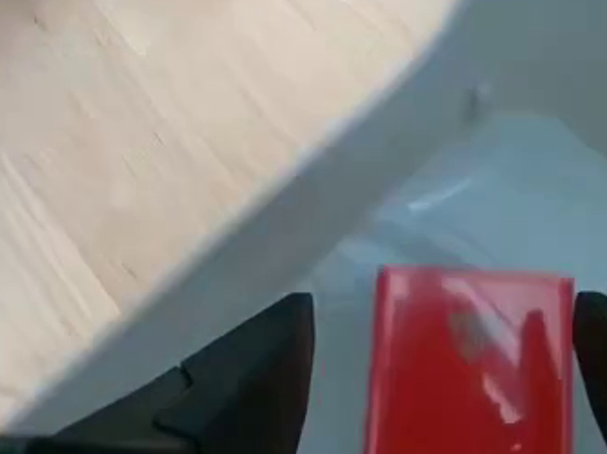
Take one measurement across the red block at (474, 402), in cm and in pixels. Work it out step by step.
Actual size ~ 4.0 cm
Edge pixels: (369, 397), (573, 407)
Size in the image = sqrt((573 - 369)**2 + (407 - 397)**2) = 204 px
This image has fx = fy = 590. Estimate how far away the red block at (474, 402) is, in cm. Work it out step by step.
Distance from the camera = focal length * actual size / size in the image = 590 * 4.0 / 204 = 11.6 cm
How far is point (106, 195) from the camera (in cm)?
17.5
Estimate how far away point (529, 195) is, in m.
0.164
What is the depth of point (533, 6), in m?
0.177
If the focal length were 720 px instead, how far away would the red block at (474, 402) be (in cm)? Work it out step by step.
Distance from the camera = focal length * actual size / size in the image = 720 * 4.0 / 204 = 14.1 cm
